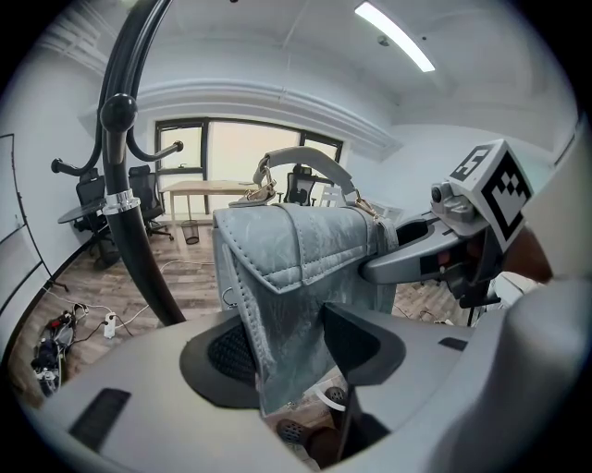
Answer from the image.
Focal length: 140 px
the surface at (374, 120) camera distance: 6.7 ft
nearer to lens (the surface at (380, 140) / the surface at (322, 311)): the surface at (322, 311)
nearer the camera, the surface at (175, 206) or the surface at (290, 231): the surface at (290, 231)
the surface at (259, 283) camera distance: 0.2 ft
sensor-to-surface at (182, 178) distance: 6.6 ft
